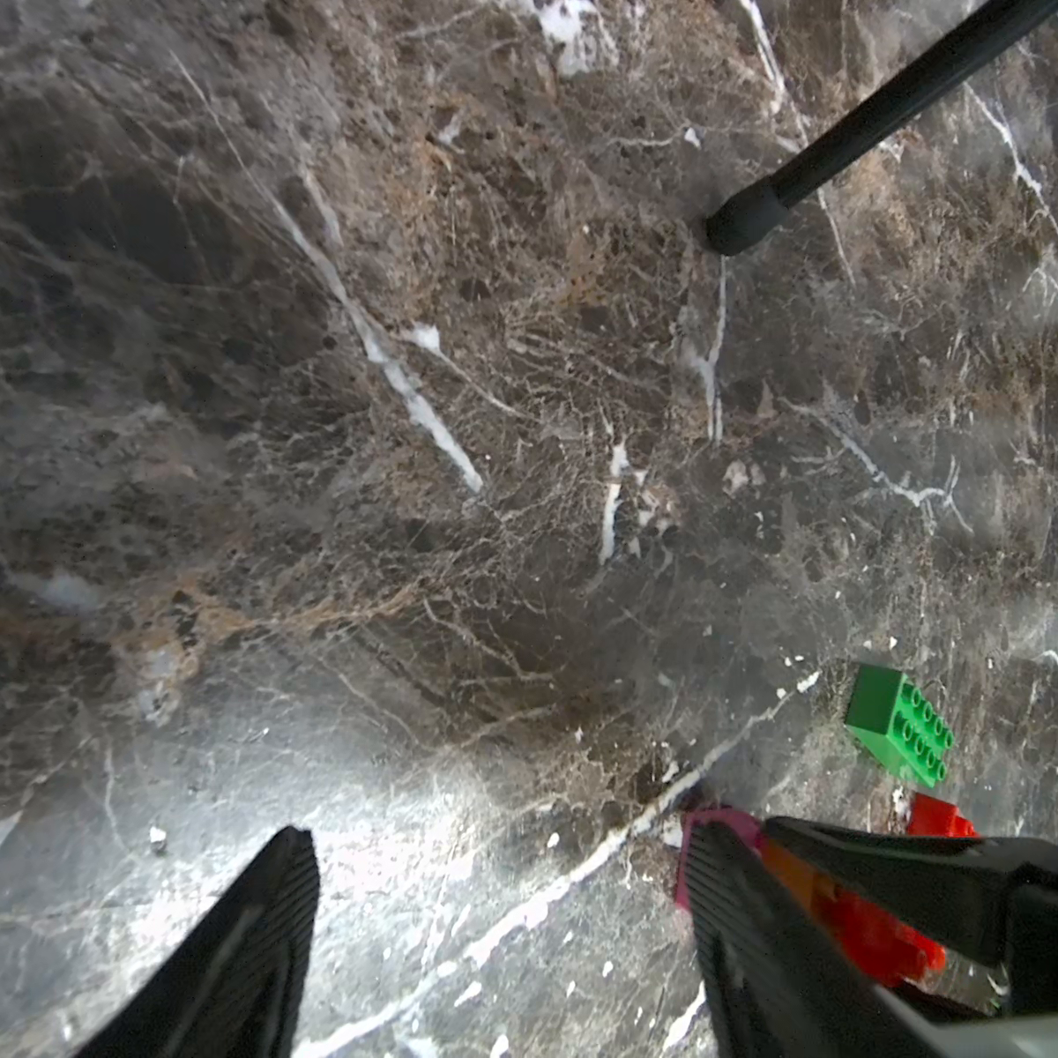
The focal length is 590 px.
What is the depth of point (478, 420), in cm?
17.2
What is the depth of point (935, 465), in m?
0.351
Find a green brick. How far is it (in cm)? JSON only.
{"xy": [892, 718], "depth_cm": 27.8}
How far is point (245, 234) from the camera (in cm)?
13.6
